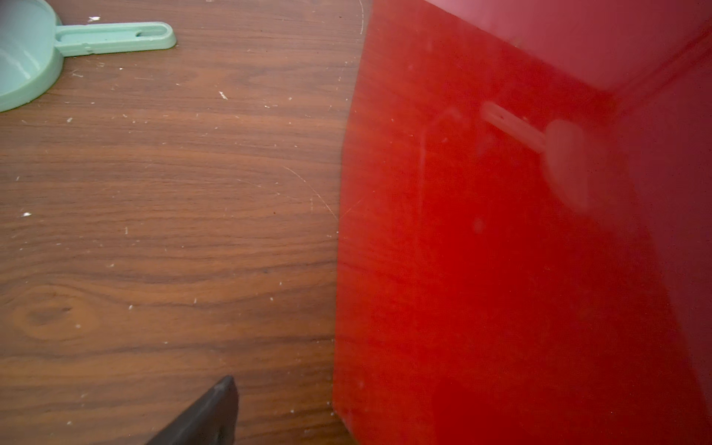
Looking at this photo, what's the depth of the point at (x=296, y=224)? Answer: 17.0 cm
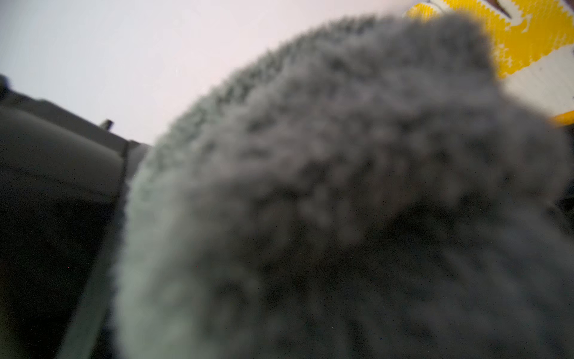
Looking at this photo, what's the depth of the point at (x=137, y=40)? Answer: 36.4 cm
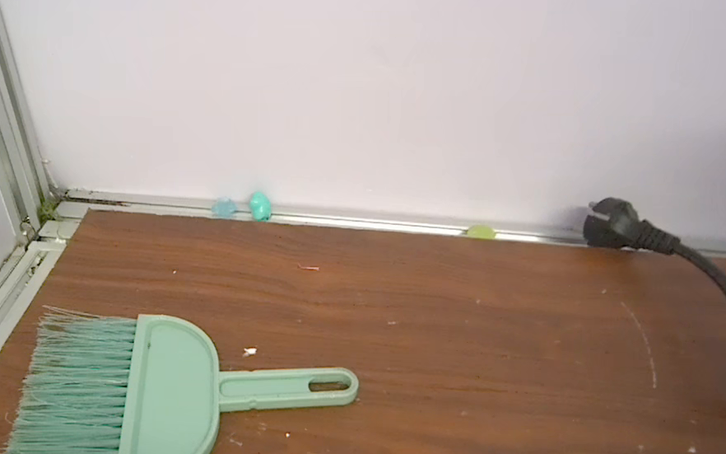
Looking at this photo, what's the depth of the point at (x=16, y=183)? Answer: 42.8 cm
